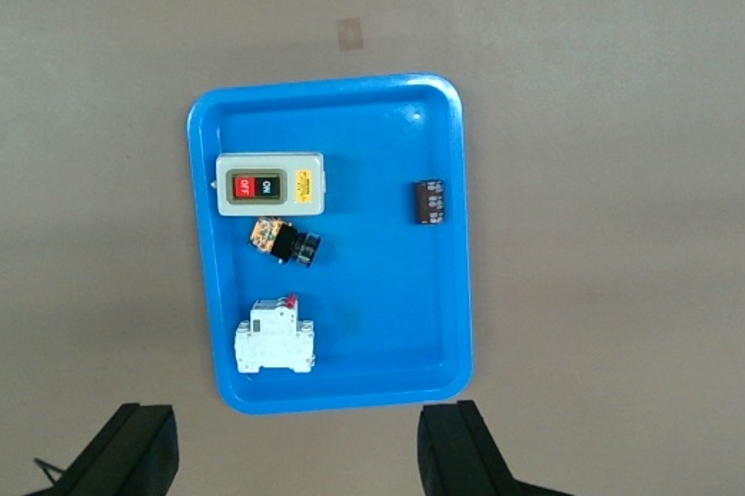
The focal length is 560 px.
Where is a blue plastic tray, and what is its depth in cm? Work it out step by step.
Pixel: (383, 295)
Endpoints: (321, 82), (347, 407)
Size in the image = √((347 − 321)² + (407 − 82)²) = 326 px
Real size ≈ 32.7 cm
Distance from the camera = focal length × real size ÷ size in the image = 560 × 32.7 ÷ 326 = 56.2 cm
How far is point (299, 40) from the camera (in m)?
0.543
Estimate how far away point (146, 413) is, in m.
0.169
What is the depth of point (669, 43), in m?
0.545
